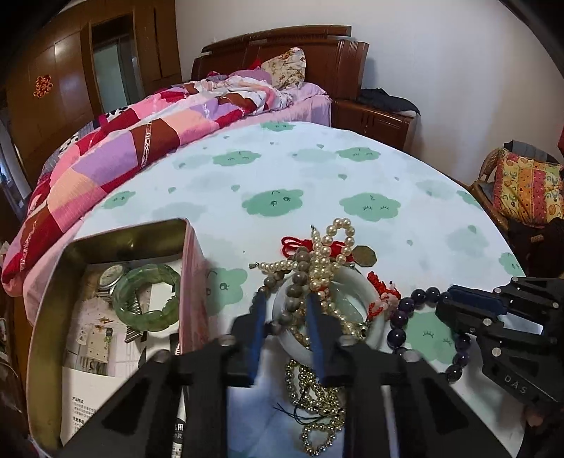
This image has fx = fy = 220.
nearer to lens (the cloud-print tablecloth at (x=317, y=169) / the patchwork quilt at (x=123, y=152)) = the cloud-print tablecloth
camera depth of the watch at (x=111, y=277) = 143 mm
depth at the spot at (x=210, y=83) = 1134 mm
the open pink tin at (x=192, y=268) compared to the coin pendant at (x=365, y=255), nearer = the open pink tin
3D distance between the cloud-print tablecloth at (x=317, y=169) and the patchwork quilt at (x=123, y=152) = 700 mm
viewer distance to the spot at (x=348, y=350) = 71 mm
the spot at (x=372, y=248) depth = 185 mm
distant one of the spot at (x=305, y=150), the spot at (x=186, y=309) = the spot at (x=305, y=150)
